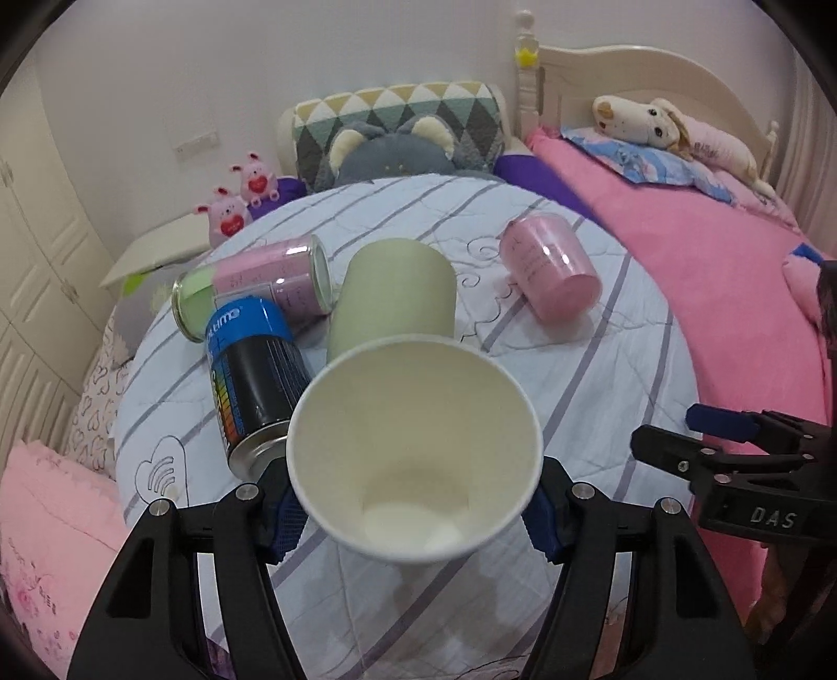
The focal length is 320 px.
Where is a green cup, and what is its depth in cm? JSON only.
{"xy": [399, 284], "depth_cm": 17.5}
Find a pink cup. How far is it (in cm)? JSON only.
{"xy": [547, 260], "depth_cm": 20.2}
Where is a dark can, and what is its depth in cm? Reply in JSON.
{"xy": [260, 376], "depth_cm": 15.4}
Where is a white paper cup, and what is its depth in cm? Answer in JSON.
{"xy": [391, 483], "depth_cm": 11.4}
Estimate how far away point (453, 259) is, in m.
0.286
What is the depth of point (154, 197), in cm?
105.2
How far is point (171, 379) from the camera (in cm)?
23.1
